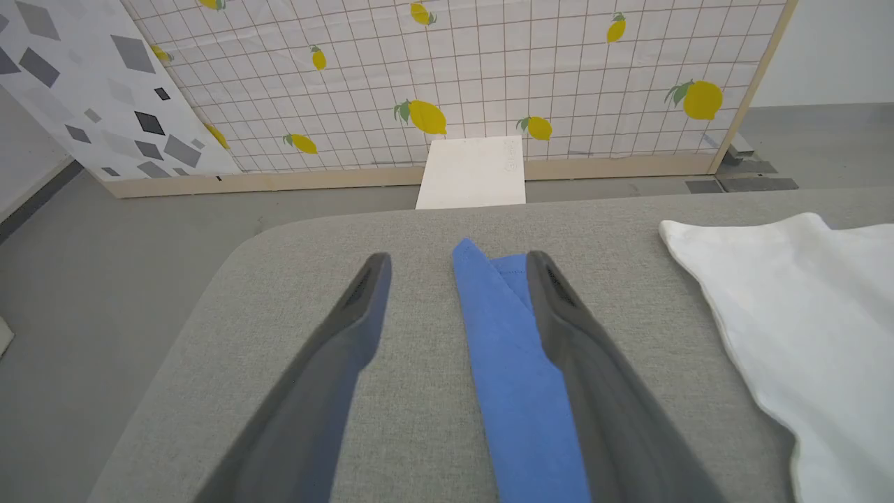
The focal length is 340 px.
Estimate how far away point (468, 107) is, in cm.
77.9
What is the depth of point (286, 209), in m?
1.000
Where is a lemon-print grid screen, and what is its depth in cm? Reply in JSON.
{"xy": [454, 70], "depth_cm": 71.8}
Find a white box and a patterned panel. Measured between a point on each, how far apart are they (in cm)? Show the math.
White box: at (475, 171), depth ≈ 75.6 cm
Patterned panel: at (84, 84), depth ≈ 80.8 cm
Difference in the image plane ≈ 100.0 cm
Depth difference = 80.8 − 75.6 = 5.2 cm
Straight-line distance = √(difference in the image plane² + depth difference²) = √(100.0² + 5.2²) = 100.1 cm
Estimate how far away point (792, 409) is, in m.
0.188
